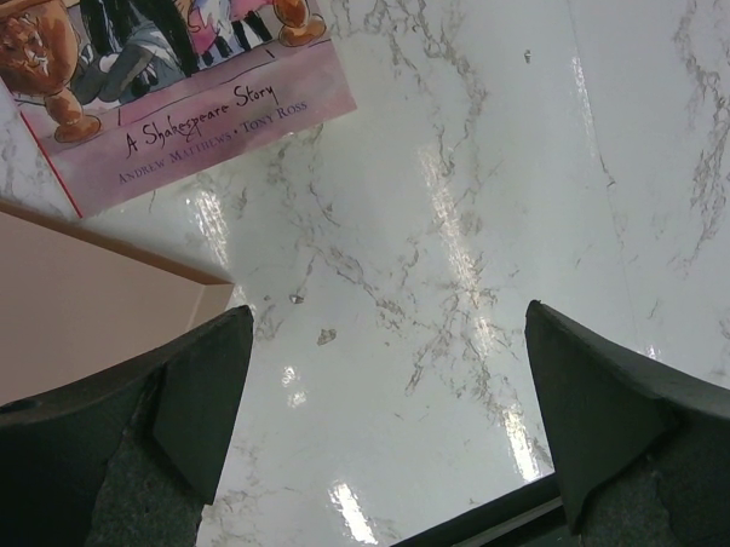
depth reading for the pinkish-purple book at (148,74): 0.19 m
the brown Edward Tulane book at (88,301) offset from the gripper tips along pointing direction: 0.03 m
L/R offset from the gripper to the pinkish-purple book at (148,74): Left: 0.10 m
sideways alignment to the brown Edward Tulane book at (88,301): Left: 0.13 m
